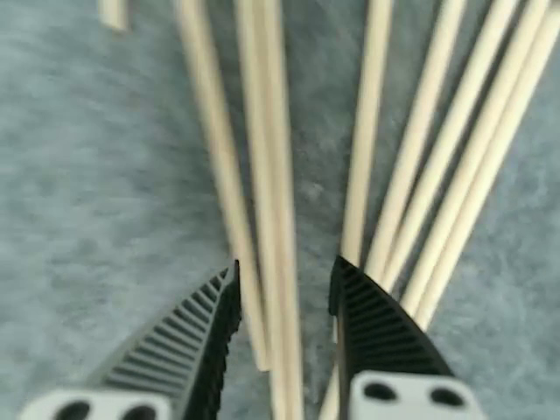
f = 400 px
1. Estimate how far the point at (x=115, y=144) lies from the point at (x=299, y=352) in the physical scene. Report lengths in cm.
Roughly 8.8 cm
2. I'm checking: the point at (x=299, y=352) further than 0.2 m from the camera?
No
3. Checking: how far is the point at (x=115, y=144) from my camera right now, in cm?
Roughly 11.4 cm
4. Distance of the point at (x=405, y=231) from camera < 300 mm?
Yes
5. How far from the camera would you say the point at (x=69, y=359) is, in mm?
Roughly 136 mm
